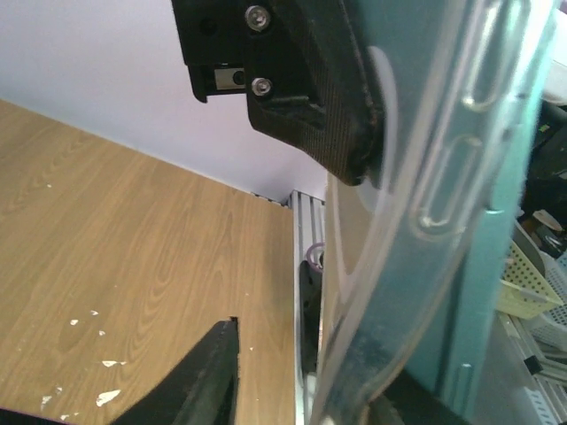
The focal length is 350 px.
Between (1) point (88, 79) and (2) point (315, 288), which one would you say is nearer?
(2) point (315, 288)

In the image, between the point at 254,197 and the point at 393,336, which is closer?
the point at 393,336

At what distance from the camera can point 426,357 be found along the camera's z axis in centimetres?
5.3

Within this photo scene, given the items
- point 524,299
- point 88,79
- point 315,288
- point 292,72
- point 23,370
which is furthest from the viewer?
point 524,299

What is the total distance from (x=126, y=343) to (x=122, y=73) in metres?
0.465

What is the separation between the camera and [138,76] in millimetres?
611

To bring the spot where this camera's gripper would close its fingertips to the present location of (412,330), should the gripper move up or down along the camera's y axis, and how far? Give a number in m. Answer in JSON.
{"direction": "up", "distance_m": 0.017}

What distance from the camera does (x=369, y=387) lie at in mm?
64

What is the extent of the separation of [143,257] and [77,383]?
0.177 m

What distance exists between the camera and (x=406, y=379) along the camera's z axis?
0.061 metres

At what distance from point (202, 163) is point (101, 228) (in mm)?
285

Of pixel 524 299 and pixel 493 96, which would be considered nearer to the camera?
pixel 493 96

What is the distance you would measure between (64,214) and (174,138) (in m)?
0.276

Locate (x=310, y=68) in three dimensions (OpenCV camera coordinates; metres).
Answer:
(0.006, -0.033, 0.078)

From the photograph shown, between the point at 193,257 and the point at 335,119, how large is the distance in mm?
476

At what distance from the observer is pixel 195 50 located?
12.4cm

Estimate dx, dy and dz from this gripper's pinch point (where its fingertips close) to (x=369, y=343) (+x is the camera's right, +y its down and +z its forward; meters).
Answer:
(0.014, -0.012, -0.036)

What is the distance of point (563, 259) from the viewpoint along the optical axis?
1128 mm

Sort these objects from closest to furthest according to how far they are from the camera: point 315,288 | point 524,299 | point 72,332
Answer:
point 72,332
point 315,288
point 524,299

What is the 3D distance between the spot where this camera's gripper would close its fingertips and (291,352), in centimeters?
40.6

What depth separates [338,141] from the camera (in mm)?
70

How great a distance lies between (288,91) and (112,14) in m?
0.587

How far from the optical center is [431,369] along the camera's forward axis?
5.3cm

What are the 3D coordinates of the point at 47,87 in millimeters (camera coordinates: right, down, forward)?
(-425, -234, 622)

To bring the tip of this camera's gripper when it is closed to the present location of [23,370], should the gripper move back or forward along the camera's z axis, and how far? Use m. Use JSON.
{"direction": "forward", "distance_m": 0.232}

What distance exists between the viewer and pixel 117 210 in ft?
1.695

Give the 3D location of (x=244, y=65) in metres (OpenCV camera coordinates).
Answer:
(-0.012, -0.049, 0.112)
